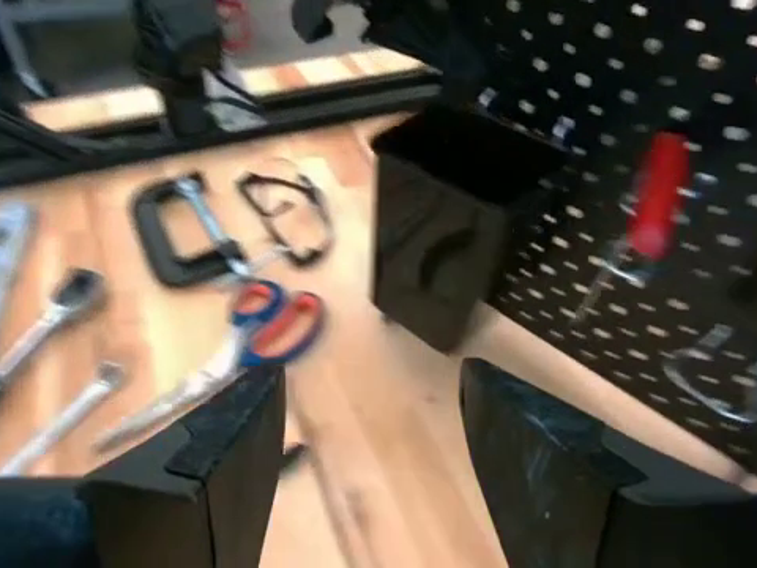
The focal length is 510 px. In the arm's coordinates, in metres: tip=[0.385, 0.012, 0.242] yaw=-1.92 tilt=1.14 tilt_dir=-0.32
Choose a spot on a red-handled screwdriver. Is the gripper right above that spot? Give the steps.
Red-handled screwdriver: at (655, 198)
Where the gripper would land: below the image
Gap right in the image ≈ 0.169 m
Gap up in the image ≈ 0.170 m
Image right, in the arm's axes = (cos(yaw), sin(yaw)) = (cos(-1.92), sin(-1.92)) = (-0.342, -0.940)
Image up, in the arm's axes = (-sin(yaw), cos(yaw)) = (0.940, -0.342)
Move = gap right · image right + gap up · image up = 0.169 · (-0.342, -0.940) + 0.170 · (0.940, -0.342) = (0.102, -0.217) m
New position = tip + move = (0.385, 0.012) + (0.102, -0.217) = (0.487, -0.205) m
Distance to move = √(0.102² + (-0.217)²) = 0.240 m
Lined up (within 0.02 m)? 0.240 ≥ 0.02, so no
